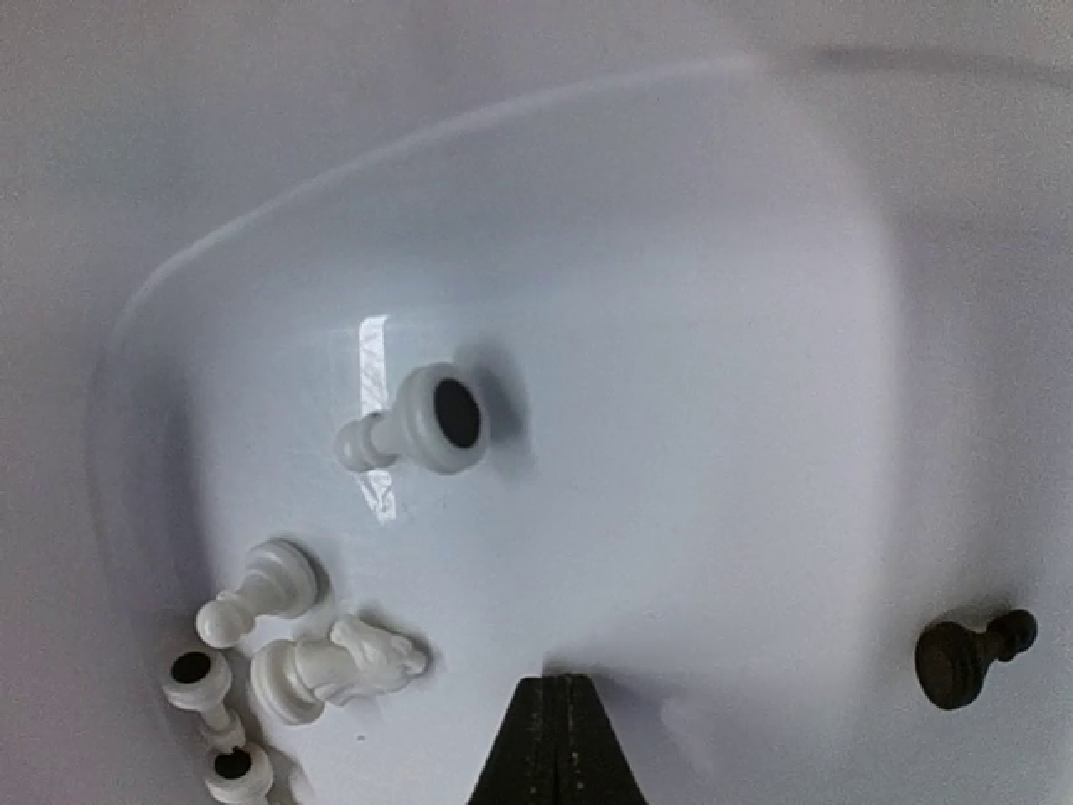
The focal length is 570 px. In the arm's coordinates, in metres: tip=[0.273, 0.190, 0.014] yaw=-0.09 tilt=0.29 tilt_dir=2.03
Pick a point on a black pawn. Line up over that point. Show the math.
Black pawn: at (956, 654)
Going straight down, the gripper lands at: (555, 697)
Error right in the picture ≈ 0.068 m
Error up in the picture ≈ 0.015 m
Picture right, in the arm's axes = (cos(yaw), sin(yaw)) = (cos(-0.09), sin(-0.09)) = (0.996, -0.090)
Picture up, in the arm's axes = (-sin(yaw), cos(yaw)) = (0.090, 0.996)
Move = error right × picture right + error up × picture up = 0.068 × (0.996, -0.090) + 0.015 × (0.090, 0.996) = (0.069, 0.009) m
Goal = tip + move = (0.273, 0.190) + (0.069, 0.009) = (0.342, 0.199) m
Distance to move = √(0.069² + 0.009²) = 0.070 m
Lined up before the move (within 0.02 m)? 0.070 ≥ 0.02, so no
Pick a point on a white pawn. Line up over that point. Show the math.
White pawn: at (280, 579)
Going straight down, the gripper lands at: (555, 697)
Error right in the picture ≈ -0.051 m
Error up in the picture ≈ 0.021 m
Picture right, in the arm's axes = (cos(yaw), sin(yaw)) = (cos(-0.09), sin(-0.09)) = (0.996, -0.090)
Picture up, in the arm's axes = (-sin(yaw), cos(yaw)) = (0.090, 0.996)
Move = error right × picture right + error up × picture up = -0.051 × (0.996, -0.090) + 0.021 × (0.090, 0.996) = (-0.049, 0.026) m
Goal = tip + move = (0.273, 0.190) + (-0.049, 0.026) = (0.224, 0.216) m
Distance to move = √((-0.049)² + 0.026²) = 0.055 m
Lined up before the move (within 0.02 m)? 0.055 ≥ 0.02, so no
